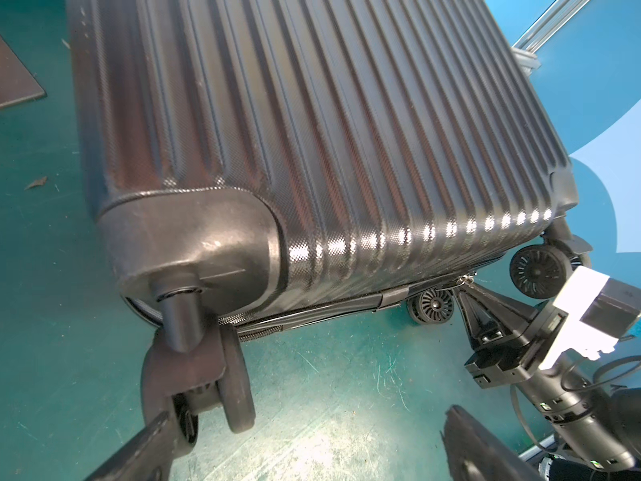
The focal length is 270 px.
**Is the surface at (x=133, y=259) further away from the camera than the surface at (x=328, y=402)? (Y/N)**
N

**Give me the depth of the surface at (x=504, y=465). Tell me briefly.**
Estimated at 0.066 m.

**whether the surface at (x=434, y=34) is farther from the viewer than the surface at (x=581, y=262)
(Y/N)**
N

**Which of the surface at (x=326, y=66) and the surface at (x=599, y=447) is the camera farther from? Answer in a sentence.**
The surface at (x=599, y=447) is deeper.

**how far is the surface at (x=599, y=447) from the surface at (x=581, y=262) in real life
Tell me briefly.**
Roughly 0.162 m in a straight line.

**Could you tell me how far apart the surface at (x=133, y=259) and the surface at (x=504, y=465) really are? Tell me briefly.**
About 0.131 m, straight-line.

